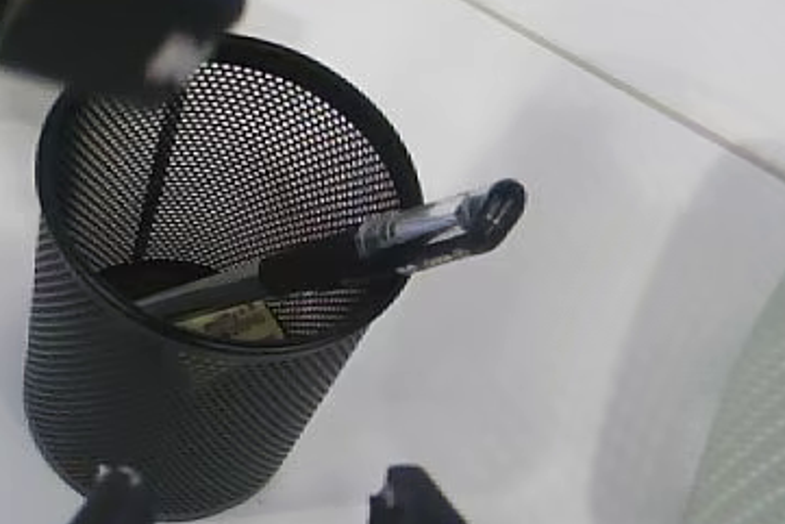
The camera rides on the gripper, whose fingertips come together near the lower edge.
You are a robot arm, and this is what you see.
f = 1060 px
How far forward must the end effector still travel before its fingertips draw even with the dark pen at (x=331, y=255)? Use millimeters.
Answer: Approx. 106 mm.
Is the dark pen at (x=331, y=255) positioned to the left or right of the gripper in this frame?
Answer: My answer: right.
